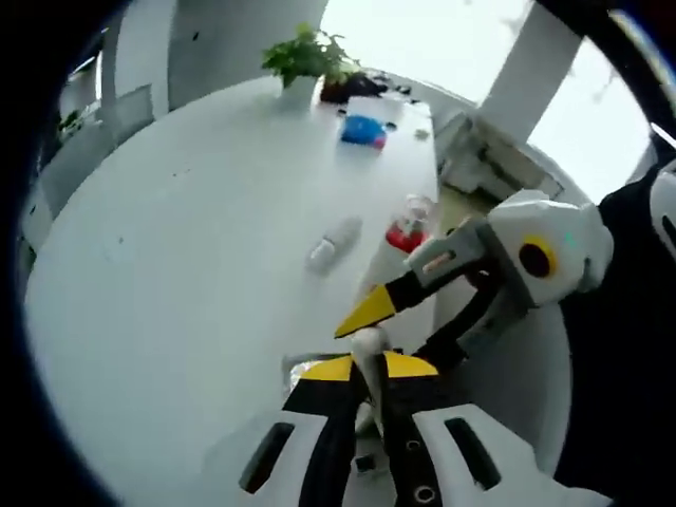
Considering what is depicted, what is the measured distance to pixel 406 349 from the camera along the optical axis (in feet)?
0.944

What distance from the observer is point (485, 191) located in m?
1.974

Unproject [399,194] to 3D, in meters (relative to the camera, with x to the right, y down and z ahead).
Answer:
(0.088, -0.147, 0.485)

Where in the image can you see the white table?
(158, 275)

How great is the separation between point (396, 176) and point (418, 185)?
60 millimetres

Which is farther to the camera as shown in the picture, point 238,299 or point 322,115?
point 322,115

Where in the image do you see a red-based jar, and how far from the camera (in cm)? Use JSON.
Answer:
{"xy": [409, 227], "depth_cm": 21.1}

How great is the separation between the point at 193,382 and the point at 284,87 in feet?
2.908

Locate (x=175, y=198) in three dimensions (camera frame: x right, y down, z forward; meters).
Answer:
(-0.374, -0.126, 0.324)

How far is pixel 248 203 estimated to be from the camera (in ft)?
1.190

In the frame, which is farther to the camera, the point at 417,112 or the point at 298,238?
the point at 417,112

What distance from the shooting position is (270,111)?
2.047 feet

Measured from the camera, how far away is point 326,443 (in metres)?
0.047

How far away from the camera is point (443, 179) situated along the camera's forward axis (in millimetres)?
1952

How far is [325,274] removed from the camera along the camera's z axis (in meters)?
0.324

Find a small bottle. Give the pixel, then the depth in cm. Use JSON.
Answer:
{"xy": [334, 244], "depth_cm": 32.5}

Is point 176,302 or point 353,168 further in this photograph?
point 353,168

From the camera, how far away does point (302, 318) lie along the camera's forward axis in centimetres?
27.8

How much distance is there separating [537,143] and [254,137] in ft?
8.950

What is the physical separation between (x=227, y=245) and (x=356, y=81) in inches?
39.23
